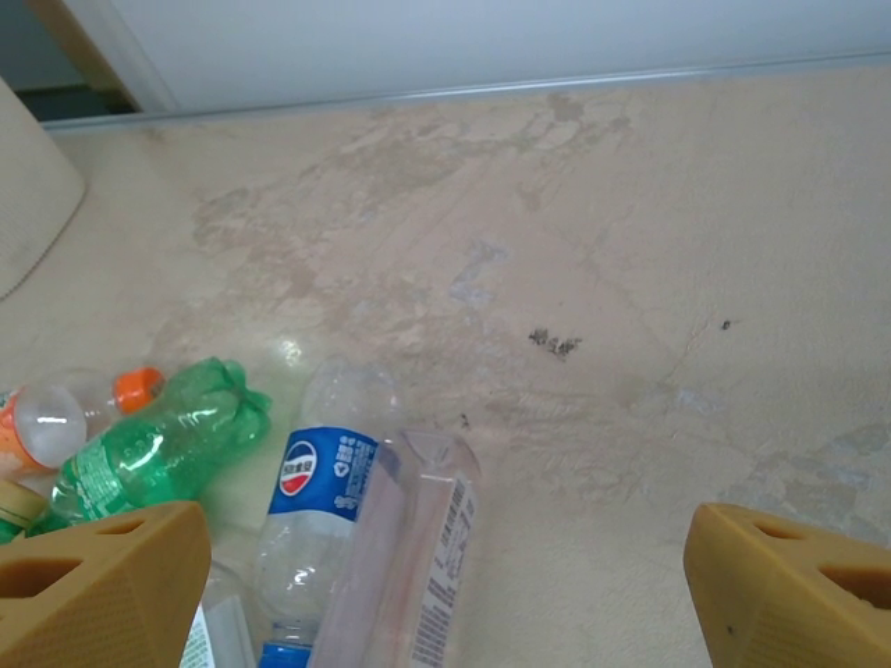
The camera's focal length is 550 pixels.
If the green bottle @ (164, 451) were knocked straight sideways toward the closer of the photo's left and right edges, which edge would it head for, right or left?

left

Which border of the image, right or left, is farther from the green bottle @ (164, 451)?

right

